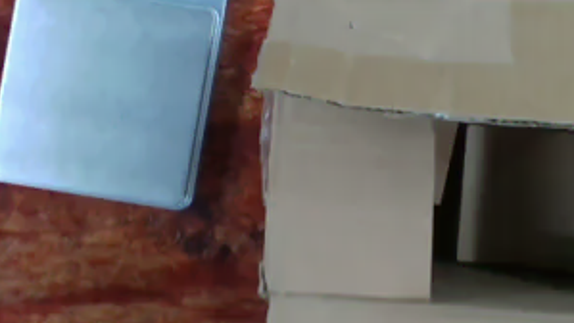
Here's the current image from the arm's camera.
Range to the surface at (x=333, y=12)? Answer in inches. about 11.4 in
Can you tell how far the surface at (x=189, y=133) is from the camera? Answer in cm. about 43.5 cm
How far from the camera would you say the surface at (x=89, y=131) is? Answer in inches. about 17.4 in
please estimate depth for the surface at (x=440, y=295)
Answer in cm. about 31.5 cm
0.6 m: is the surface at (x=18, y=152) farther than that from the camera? no
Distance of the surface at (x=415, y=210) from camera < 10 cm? no
